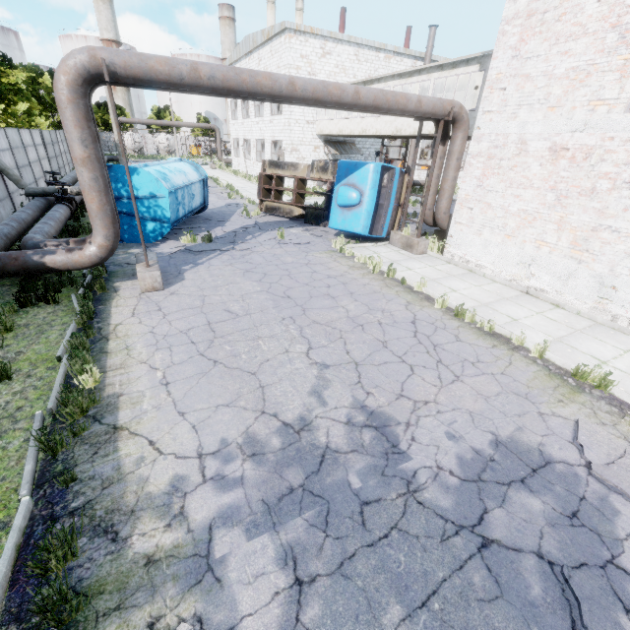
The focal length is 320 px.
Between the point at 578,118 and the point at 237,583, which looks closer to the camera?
the point at 237,583

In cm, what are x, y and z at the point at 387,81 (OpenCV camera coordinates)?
(433, -1400, 1886)

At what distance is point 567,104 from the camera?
27.2ft

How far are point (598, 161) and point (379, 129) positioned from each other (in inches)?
588

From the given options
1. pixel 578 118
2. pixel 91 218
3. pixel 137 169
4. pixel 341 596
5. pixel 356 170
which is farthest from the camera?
pixel 356 170

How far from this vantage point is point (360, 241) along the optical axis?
45.5 feet

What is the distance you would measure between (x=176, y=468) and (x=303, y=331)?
12.8 ft

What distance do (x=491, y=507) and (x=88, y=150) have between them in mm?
9848

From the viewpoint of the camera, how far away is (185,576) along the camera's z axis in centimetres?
314

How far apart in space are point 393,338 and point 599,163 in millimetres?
6935

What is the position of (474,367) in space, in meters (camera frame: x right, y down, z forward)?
(3.25, 1.07, 6.40)

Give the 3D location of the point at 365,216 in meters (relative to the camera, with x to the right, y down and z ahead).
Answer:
(2.09, -4.08, 12.98)

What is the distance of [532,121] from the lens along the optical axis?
29.8 ft

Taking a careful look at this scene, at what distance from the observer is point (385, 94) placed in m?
9.48

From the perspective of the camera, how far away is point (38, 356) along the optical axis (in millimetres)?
6039

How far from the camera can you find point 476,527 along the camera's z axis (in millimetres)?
3684

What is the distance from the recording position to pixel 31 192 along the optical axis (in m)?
13.0

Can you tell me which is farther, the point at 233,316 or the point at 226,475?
the point at 233,316

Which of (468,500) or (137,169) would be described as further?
(137,169)

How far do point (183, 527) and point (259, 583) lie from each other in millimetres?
1049

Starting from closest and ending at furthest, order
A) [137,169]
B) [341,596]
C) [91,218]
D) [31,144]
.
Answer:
[341,596] < [91,218] < [137,169] < [31,144]

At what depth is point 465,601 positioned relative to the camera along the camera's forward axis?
3.07 metres

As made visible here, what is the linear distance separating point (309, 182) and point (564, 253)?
23.6 metres
